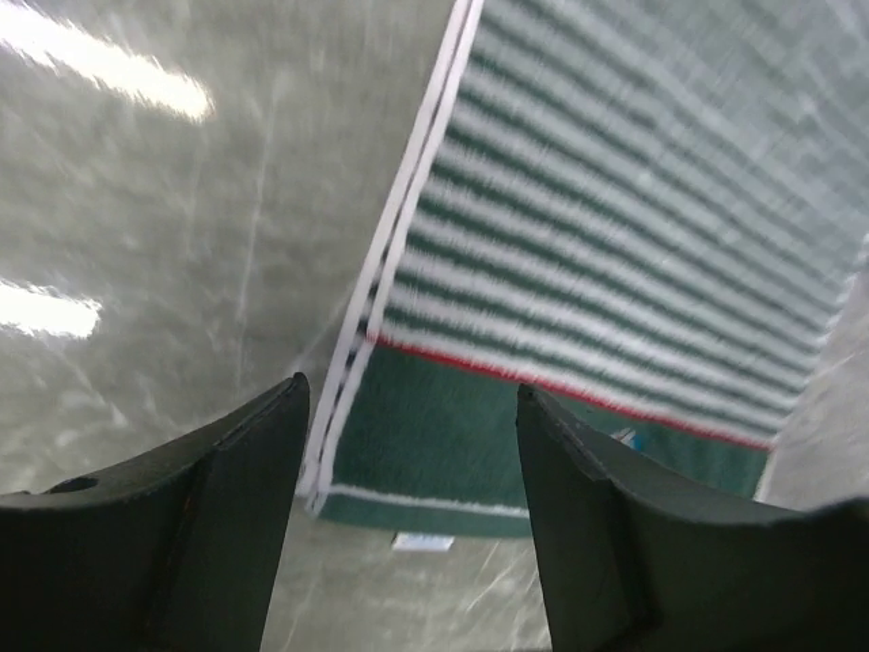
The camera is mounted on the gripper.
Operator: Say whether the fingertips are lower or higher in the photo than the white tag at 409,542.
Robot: higher
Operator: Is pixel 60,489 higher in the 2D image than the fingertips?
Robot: no
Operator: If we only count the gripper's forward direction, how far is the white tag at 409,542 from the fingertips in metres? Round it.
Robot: 0.01 metres
